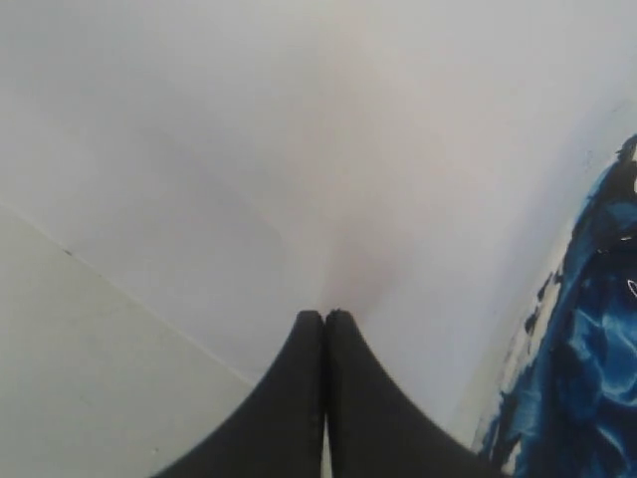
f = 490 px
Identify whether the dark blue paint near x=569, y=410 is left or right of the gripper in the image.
My answer: right.
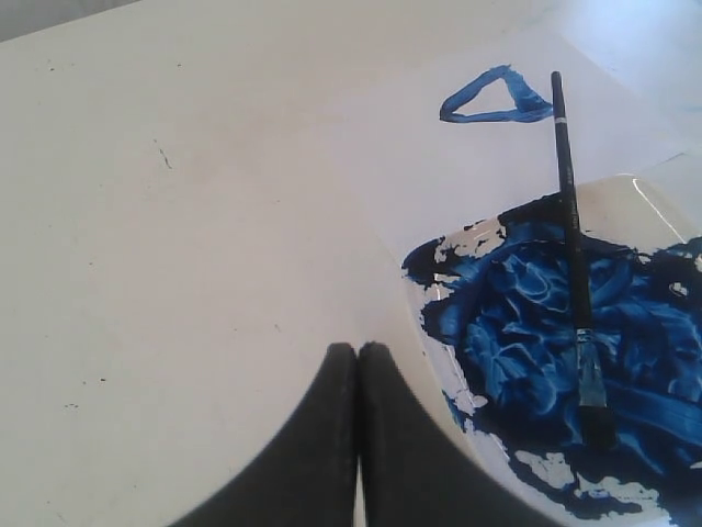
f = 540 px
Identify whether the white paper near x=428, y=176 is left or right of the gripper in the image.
My answer: right.
